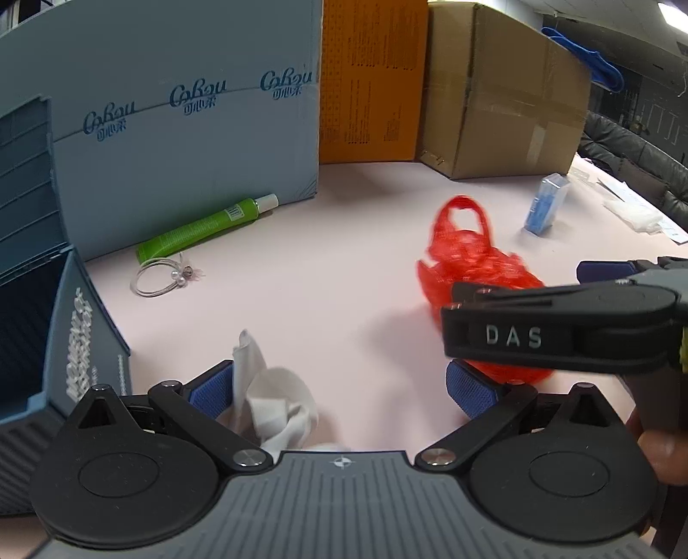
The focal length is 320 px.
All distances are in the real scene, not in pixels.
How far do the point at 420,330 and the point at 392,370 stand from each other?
4.2 centimetres

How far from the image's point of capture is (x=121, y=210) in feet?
0.859

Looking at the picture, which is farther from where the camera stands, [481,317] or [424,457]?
[481,317]

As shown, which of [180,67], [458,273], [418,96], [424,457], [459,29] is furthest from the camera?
[418,96]

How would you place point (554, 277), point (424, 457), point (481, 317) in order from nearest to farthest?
point (424, 457) → point (481, 317) → point (554, 277)

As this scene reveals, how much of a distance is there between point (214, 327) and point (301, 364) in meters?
0.072

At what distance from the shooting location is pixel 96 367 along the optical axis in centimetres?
12.7

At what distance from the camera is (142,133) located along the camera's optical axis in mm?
229

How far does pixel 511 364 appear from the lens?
94mm

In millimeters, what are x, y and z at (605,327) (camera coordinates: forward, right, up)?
(67, 73, -11)

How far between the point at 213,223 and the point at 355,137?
10.69 inches

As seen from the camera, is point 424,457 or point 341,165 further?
point 341,165

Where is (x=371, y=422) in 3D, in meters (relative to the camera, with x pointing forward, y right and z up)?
(0.172, 0.016, -0.077)

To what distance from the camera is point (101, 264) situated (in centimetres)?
27.0

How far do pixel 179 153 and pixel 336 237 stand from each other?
0.178 metres

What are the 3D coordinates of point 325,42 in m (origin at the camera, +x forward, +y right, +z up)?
(0.348, -0.023, 0.339)

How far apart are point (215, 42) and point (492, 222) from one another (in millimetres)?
366

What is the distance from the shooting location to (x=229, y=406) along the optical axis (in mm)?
125

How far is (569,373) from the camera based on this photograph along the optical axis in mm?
195

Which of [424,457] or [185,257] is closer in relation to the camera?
[424,457]

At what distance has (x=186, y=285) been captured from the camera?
0.829 ft

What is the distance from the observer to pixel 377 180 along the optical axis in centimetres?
42.9

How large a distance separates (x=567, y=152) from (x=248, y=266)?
700 mm
